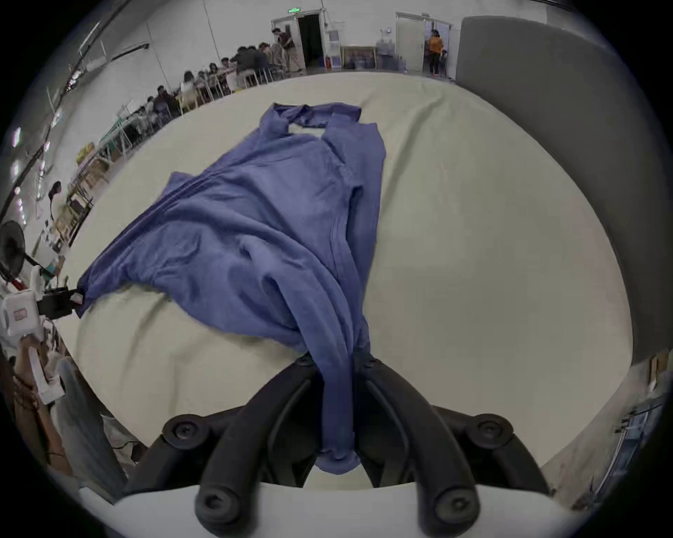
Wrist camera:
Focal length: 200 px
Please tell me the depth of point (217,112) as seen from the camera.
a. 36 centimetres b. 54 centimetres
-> b
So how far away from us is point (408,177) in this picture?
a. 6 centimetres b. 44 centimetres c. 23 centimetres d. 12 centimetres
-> c
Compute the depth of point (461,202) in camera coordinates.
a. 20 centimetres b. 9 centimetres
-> a
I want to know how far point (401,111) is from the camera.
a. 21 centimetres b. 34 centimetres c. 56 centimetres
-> b
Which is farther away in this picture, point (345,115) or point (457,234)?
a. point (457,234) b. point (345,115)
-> b
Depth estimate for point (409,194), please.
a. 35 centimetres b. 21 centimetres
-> b
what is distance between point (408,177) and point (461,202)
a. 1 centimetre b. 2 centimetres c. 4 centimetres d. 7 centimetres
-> d
